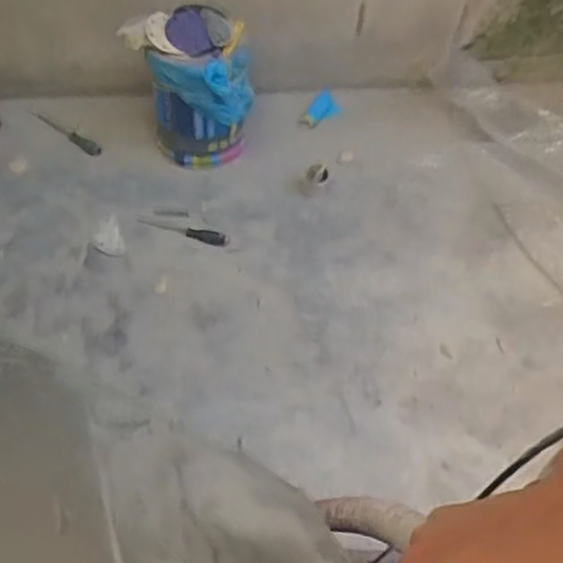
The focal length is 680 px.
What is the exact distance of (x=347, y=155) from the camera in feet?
6.62

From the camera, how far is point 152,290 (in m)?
1.66

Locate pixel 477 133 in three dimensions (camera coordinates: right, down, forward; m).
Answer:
(0.570, -0.429, 1.974)

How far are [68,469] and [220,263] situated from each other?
4.039ft

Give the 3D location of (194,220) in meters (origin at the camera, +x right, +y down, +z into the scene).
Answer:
(-0.227, -0.159, 1.785)

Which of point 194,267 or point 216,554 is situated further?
point 194,267

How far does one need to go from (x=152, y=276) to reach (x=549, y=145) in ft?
3.89

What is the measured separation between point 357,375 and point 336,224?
457mm

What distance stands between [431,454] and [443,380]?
17.1 centimetres

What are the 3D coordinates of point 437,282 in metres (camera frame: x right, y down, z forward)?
(0.389, 0.002, 1.695)

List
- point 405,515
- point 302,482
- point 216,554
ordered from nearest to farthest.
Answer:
1. point 216,554
2. point 405,515
3. point 302,482

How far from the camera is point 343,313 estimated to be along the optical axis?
162.4 centimetres

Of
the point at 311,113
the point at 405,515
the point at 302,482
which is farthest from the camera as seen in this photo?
the point at 311,113

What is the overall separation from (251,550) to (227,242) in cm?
130.8

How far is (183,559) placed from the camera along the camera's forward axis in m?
0.42

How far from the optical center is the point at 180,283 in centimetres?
165.2

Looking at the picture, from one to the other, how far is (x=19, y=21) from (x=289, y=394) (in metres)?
1.24

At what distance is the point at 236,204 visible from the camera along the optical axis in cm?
182.5

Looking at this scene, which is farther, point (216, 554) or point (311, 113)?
point (311, 113)

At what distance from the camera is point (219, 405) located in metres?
1.50

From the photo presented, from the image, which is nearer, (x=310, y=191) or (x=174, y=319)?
(x=174, y=319)

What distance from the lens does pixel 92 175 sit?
189.5cm

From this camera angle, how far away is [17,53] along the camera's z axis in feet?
6.32
